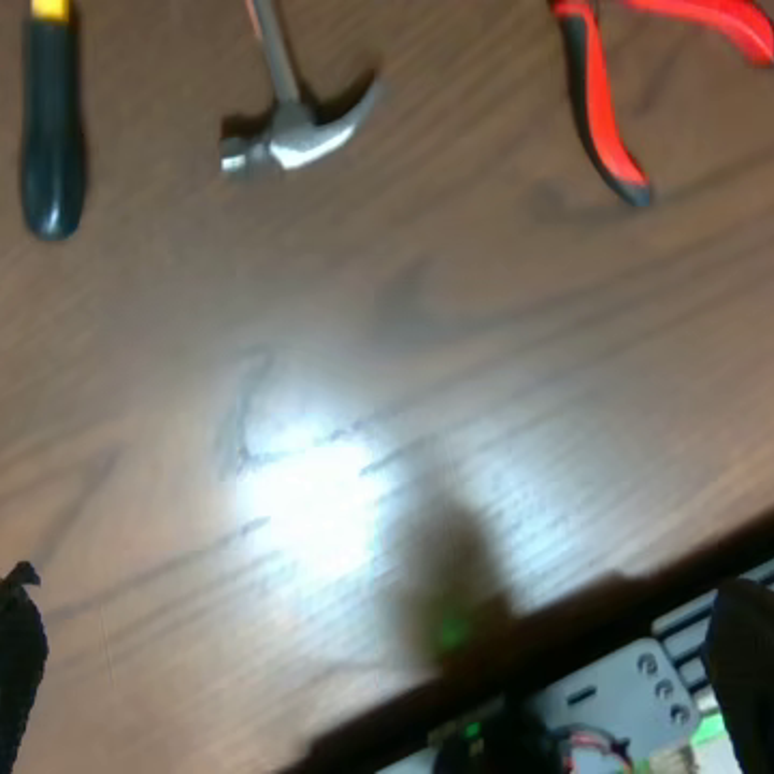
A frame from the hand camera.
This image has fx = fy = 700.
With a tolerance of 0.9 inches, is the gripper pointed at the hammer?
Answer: No.
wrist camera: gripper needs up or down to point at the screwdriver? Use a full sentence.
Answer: For pointing at the screwdriver, the required shift in the wrist image is up.
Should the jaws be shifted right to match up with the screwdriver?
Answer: No.
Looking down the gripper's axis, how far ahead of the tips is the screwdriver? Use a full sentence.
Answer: In the gripper's forward direction, the gap from the tips to the screwdriver measures 7.6 inches.
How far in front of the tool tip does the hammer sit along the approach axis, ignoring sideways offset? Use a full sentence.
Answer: In the gripper's forward direction, the gap from the tips to the hammer measures 8.1 inches.
